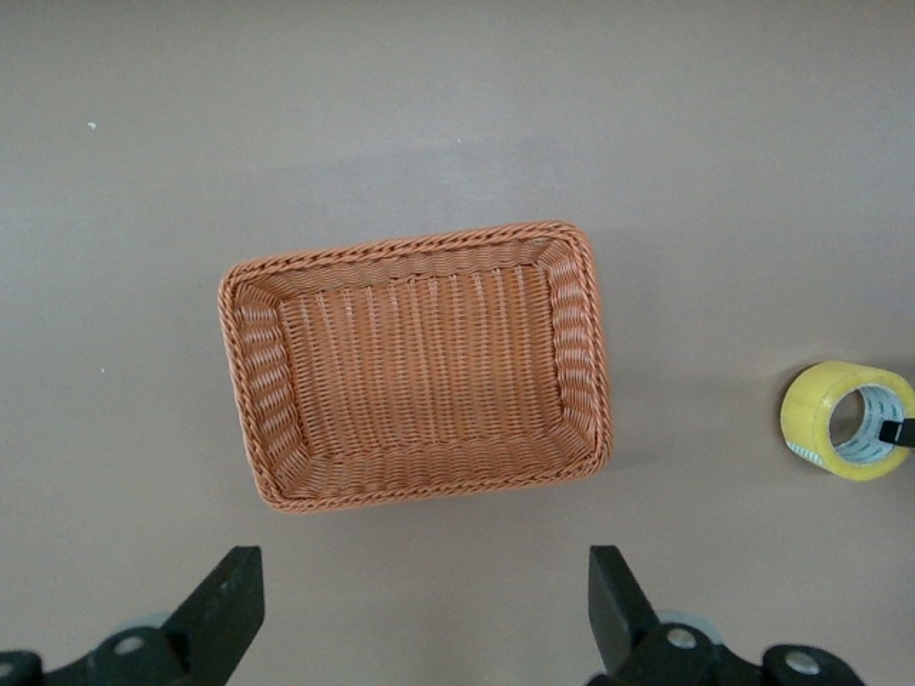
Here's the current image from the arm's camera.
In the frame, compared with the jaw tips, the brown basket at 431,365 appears higher.
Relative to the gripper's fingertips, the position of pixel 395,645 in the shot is lower.
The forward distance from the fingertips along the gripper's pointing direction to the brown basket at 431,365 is 39.9 cm.
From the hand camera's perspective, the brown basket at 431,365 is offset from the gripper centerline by 1.1 cm up.
